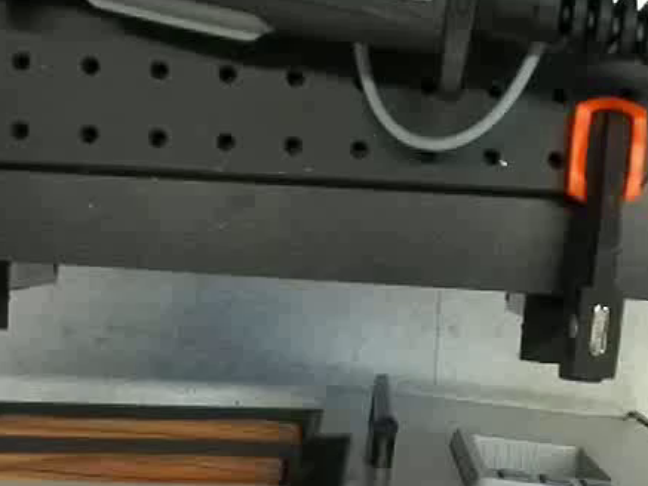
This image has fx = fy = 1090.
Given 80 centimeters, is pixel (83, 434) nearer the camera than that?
no

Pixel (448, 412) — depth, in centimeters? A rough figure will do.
Pixel (448, 412) sits about 106 centimeters away.

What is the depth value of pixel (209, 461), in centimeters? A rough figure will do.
The depth is 95 centimeters.

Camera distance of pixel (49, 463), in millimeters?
The depth is 960 millimeters.

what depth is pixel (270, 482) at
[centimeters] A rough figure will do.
88 centimeters.

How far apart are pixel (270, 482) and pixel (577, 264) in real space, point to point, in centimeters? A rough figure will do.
Straight line: 52 centimeters.

